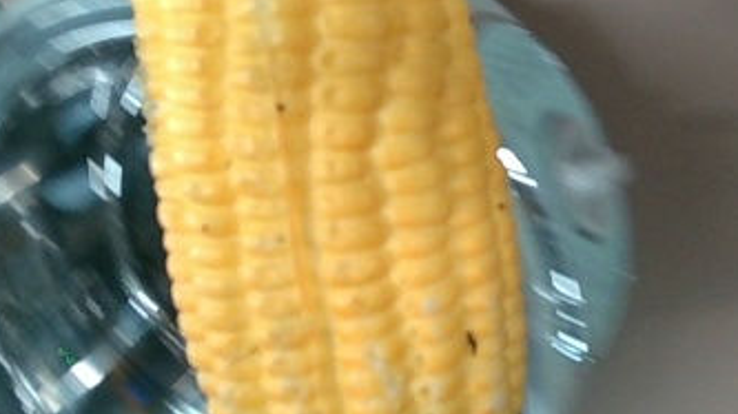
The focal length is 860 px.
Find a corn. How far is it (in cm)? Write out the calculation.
Position in the image: (340, 220)
Edges: (164, 241), (504, 179)
Apparent span = √((504 - 164)² + (241 - 179)²) = 346 px
Actual span ≈ 4.7 cm
Distance = focal length × actual span / apparent span = 860 × 4.7 / 346 = 11.7 cm
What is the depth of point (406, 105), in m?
0.111
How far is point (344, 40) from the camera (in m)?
0.107
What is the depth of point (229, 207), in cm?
11.2
